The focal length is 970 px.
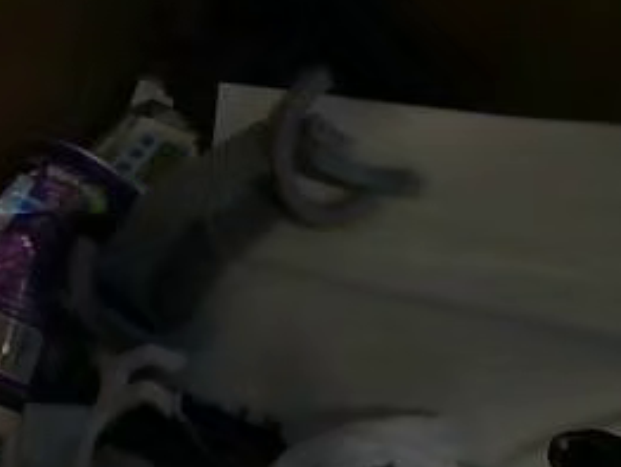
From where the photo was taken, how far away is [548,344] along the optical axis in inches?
14.37

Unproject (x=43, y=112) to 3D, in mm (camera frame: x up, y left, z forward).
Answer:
(48, 106, 383)

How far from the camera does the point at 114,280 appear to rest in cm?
36.5

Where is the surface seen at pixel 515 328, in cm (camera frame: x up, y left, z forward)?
(-3.6, -7.7, 37.3)

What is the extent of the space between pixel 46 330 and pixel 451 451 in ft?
0.51

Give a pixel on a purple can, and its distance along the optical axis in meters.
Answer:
(8, 264), 0.345 meters

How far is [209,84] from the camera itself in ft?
1.51

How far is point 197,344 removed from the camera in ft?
1.23

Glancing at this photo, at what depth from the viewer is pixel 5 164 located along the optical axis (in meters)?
0.37

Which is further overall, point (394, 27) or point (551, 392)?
point (394, 27)

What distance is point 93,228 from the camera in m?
0.37

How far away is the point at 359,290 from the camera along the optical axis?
397 mm

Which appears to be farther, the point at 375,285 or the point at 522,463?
the point at 375,285

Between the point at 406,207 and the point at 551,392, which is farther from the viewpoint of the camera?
the point at 406,207

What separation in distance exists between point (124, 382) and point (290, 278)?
8.7 cm

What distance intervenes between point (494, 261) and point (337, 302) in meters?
0.06

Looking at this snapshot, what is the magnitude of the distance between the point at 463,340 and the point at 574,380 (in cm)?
4.3

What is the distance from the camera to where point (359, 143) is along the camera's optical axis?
42.2cm
